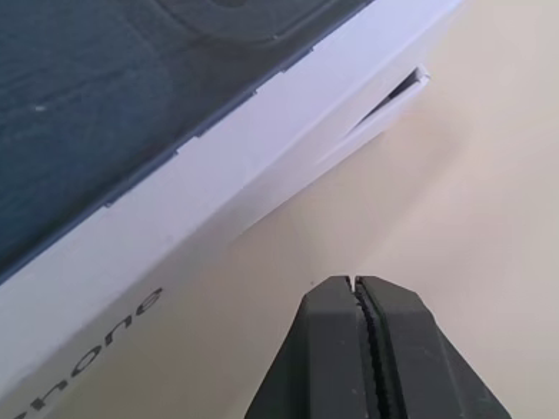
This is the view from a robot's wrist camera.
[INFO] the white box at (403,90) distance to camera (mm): 122
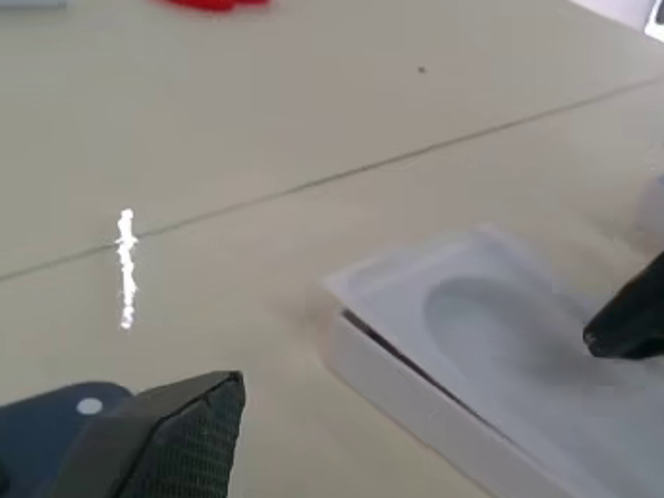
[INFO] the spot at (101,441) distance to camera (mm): 76
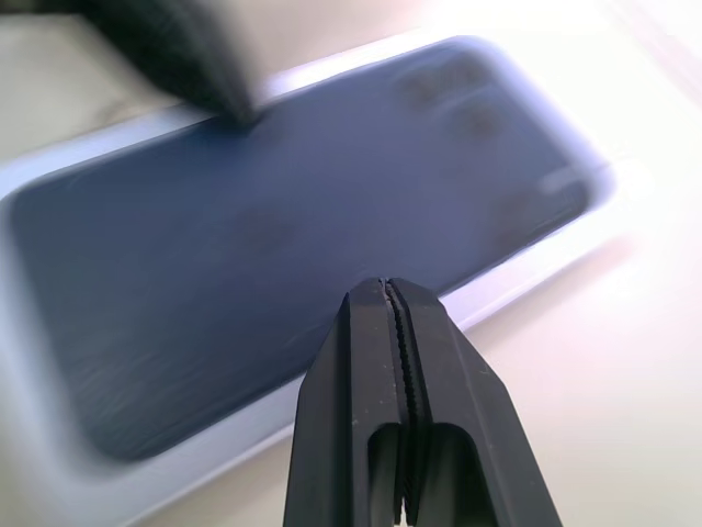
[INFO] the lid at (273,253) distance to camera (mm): 103
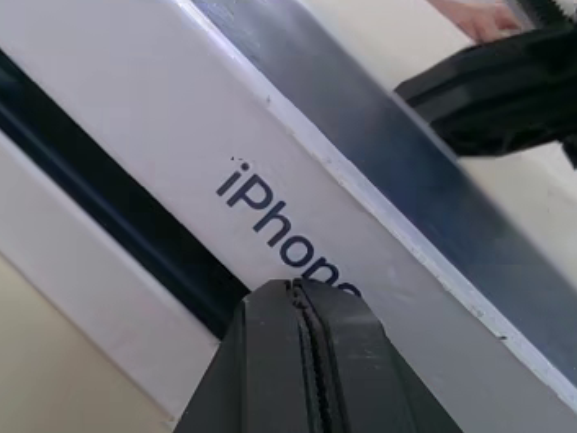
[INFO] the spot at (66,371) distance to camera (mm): 113
